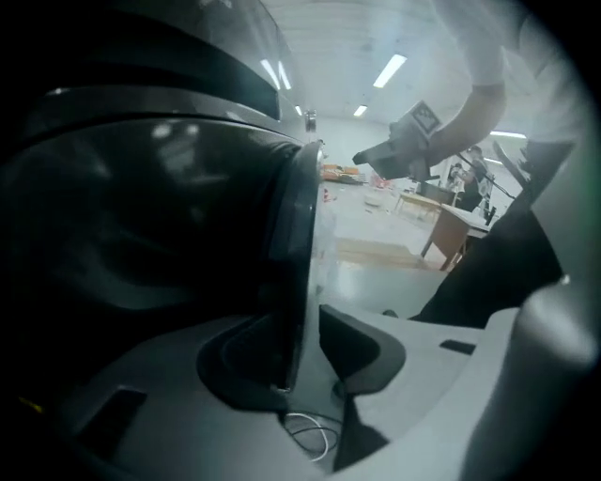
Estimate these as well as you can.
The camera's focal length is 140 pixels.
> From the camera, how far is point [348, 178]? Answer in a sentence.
From the lens, point [348, 178] is about 524.9 centimetres away.
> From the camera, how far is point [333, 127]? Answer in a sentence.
From the lens, point [333, 127] is about 468.5 centimetres away.
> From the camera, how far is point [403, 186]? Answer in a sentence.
From the lens, point [403, 186] is about 515.6 centimetres away.
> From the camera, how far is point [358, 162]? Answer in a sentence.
From the lens, point [358, 162] is about 27.3 centimetres away.
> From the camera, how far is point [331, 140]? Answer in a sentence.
From the lens, point [331, 140] is about 495.9 centimetres away.
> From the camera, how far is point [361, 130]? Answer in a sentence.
From the lens, point [361, 130] is about 456.5 centimetres away.
